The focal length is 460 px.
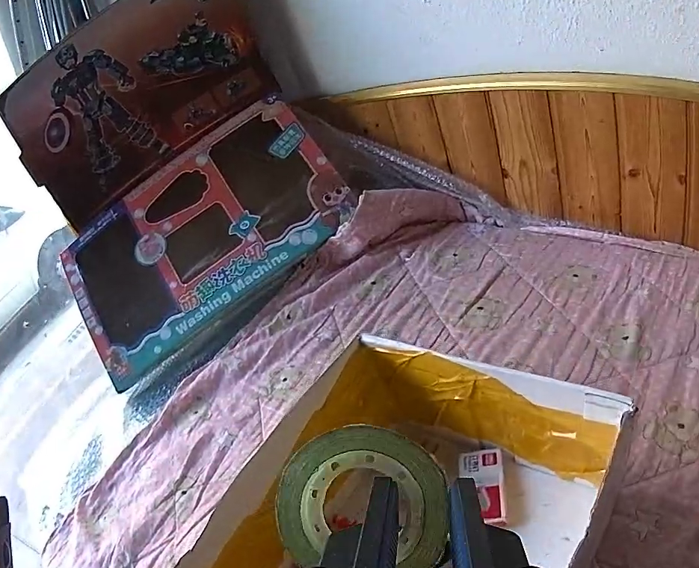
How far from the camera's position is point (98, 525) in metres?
0.457

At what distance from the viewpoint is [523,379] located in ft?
0.932

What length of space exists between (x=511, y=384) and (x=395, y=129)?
0.557 meters

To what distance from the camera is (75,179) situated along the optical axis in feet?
2.283

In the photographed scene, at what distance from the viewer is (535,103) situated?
1.808 feet

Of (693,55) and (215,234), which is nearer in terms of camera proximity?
(693,55)

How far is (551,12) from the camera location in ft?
1.514

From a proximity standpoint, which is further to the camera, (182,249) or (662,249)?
(182,249)

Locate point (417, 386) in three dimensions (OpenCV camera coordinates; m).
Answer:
(0.055, 0.083, 0.366)

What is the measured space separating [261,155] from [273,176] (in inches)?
1.85

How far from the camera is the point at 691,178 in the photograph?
0.449 meters

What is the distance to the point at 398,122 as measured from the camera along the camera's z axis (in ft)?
2.392

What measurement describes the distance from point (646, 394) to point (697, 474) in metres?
0.098

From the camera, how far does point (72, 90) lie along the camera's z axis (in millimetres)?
643

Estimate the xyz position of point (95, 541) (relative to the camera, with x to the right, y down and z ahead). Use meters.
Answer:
(-0.327, 0.288, 0.435)

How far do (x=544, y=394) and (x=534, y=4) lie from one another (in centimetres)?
48.2

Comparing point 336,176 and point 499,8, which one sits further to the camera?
point 336,176

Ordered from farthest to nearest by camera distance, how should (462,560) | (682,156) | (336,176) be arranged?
(336,176) > (682,156) > (462,560)

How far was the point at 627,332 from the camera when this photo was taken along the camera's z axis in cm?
42.5

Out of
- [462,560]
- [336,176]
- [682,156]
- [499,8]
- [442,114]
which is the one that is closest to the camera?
[462,560]

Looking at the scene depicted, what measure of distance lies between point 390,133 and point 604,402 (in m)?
0.614

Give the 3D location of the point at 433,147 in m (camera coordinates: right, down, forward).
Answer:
(0.127, -0.224, 0.715)

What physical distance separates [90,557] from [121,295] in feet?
1.323
